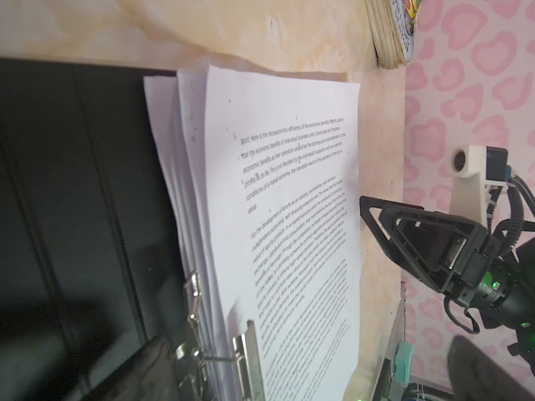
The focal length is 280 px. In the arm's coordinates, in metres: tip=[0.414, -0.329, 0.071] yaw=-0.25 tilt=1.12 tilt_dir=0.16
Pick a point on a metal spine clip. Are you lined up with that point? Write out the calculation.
Metal spine clip: pixel (250, 374)
Spot straight below the gripper: (185, 313)
Error right in the picture ≈ 0.021 m
Error up in the picture ≈ -0.035 m
Picture right, in the arm's axes = (cos(yaw), sin(yaw)) = (cos(-0.25), sin(-0.25)) = (0.969, -0.247)
Picture up, in the arm's axes = (-sin(yaw), cos(yaw)) = (0.247, 0.969)
Move = error right * picture right + error up * picture up = 0.021 * (0.969, -0.247) + (-0.035) * (0.247, 0.969) = (0.012, -0.039) m
Target = tip + move = (0.414, -0.329) + (0.012, -0.039) = (0.426, -0.368) m
Length of the move = sqrt(0.012^2 + (-0.039)^2) = 0.041 m
Lined up (within 0.02 m)? 0.041 >= 0.02, so no
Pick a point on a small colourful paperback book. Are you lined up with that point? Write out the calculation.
Small colourful paperback book: pixel (391, 3)
Spot straight below the gripper: (185, 313)
Error right in the picture ≈ 0.261 m
Error up in the picture ≈ 0.223 m
Picture right, in the arm's axes = (cos(yaw), sin(yaw)) = (cos(-0.25), sin(-0.25)) = (0.969, -0.247)
Picture up, in the arm's axes = (-sin(yaw), cos(yaw)) = (0.247, 0.969)
Move = error right * picture right + error up * picture up = 0.261 * (0.969, -0.247) + 0.223 * (0.247, 0.969) = (0.308, 0.152) m
Target = tip + move = (0.414, -0.329) + (0.308, 0.152) = (0.722, -0.177) m
Length of the move = sqrt(0.308^2 + 0.152^2) = 0.343 m
Lined up (within 0.02 m)? 0.343 >= 0.02, so no
